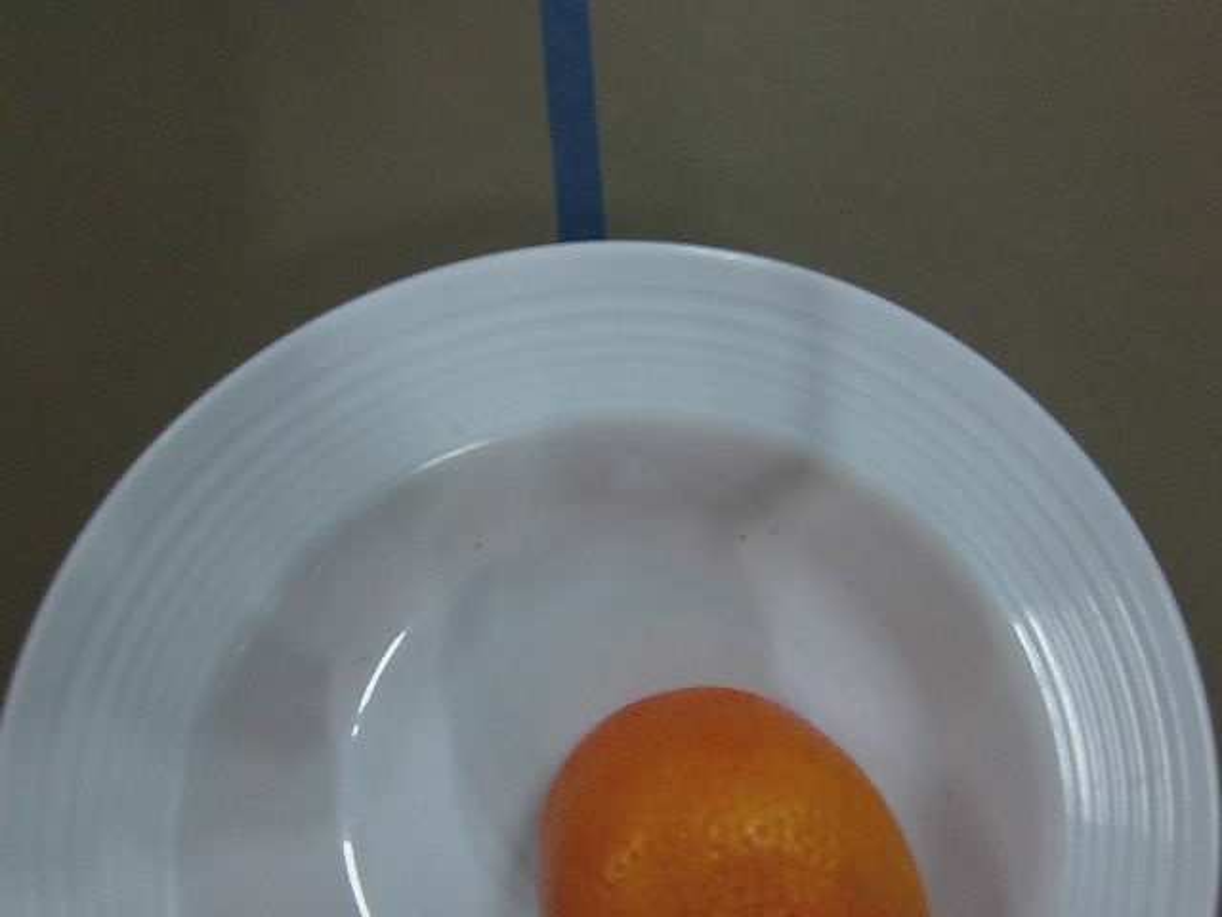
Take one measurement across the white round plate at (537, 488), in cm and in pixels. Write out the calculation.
True span ≈ 19.4 cm
Edge pixels: (56, 579), (1161, 579)
Span in pixels = 1161 − 56 = 1105 px
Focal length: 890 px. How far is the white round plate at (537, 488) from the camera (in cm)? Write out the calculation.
Distance from the camera = focal length × true span / span in pixels = 890 × 19.4 / 1105 = 15.6 cm
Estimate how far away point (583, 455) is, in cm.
16.8
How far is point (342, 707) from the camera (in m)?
0.17
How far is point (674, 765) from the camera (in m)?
0.15
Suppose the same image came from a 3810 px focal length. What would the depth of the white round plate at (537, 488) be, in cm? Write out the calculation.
Distance from the camera = focal length × true span / span in pixels = 3810 × 19.4 / 1105 = 66.9 cm
